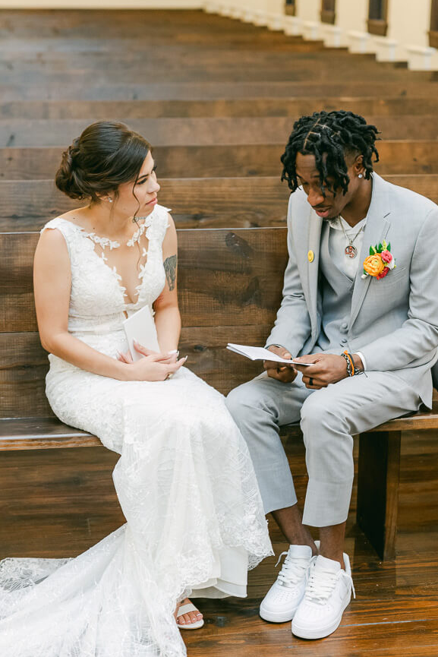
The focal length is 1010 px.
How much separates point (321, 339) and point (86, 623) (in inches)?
35.8

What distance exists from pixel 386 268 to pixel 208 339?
585 millimetres

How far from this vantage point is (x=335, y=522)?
2.34m

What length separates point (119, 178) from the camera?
7.63 ft

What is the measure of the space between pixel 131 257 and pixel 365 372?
2.08 feet

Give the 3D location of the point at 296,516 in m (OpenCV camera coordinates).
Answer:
(0.19, 0.45, 2.46)

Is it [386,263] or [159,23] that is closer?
[386,263]

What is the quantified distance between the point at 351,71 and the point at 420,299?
3960 millimetres

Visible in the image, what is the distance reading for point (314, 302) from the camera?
2529 millimetres

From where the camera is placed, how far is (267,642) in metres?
2.27

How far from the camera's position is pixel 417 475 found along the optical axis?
10.4 ft

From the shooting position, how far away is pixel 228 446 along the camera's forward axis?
228 cm

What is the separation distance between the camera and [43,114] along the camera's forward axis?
433cm

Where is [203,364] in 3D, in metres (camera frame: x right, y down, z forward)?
(-0.04, 0.10, 2.76)

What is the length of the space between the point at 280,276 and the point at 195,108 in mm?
1916

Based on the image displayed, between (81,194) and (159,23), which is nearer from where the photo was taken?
(81,194)

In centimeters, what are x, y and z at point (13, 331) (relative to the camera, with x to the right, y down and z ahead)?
(-53, 1, 260)

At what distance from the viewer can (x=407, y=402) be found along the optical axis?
2423mm

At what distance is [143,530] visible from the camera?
2.23 meters

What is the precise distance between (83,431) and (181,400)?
0.87ft

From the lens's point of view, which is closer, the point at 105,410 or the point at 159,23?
the point at 105,410
